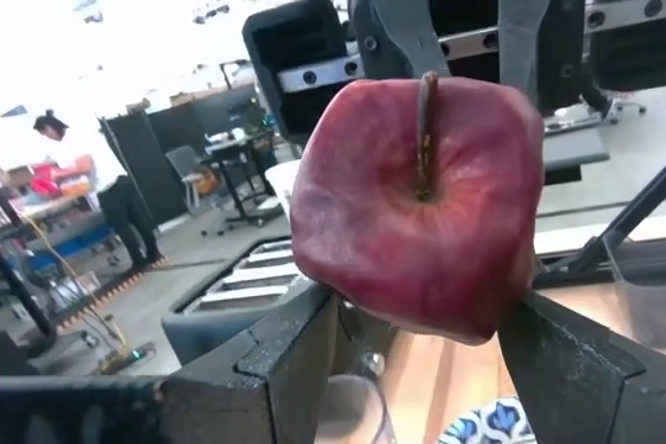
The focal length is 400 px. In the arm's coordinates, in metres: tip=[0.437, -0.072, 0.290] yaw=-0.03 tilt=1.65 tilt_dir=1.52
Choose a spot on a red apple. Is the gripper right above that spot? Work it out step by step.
Red apple: at (413, 202)
Where the gripper would land: (417, 295)
Offset right in the image ~ 0.004 m
Offset up in the image ~ -0.014 m (measured in the arm's xy plane; from this camera angle, the point appears above the landing spot)
Image right, in the arm's axes = (cos(yaw), sin(yaw)) = (cos(-0.03), sin(-0.03)) = (1.000, -0.030)
Image up, in the arm's axes = (-sin(yaw), cos(yaw)) = (0.030, 1.000)
Move = offset right * image right + offset up * image up = 0.004 * (1.000, -0.030) + (-0.014) * (0.030, 1.000) = (0.004, -0.014) m
Goal = tip + move = (0.437, -0.072) + (0.004, -0.014) = (0.441, -0.086) m
Distance to move = sqrt(0.004**2 + (-0.014)**2) = 0.015 m
Lined up (within 0.02 m)? 0.015 < 0.02, so yes
